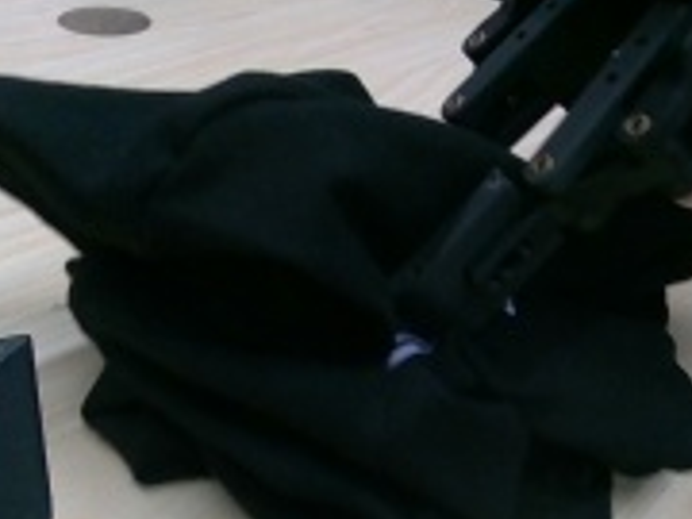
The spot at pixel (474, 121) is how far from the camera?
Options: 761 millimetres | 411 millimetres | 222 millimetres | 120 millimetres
222 millimetres
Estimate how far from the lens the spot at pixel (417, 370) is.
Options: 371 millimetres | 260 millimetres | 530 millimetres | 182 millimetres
182 millimetres
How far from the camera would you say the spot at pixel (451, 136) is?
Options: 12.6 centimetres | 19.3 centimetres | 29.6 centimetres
19.3 centimetres
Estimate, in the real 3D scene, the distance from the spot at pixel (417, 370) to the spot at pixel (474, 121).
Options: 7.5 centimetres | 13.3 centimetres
7.5 centimetres
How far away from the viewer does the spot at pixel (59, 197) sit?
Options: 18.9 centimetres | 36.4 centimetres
18.9 centimetres
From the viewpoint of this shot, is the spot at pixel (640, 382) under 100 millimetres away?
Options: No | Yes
No
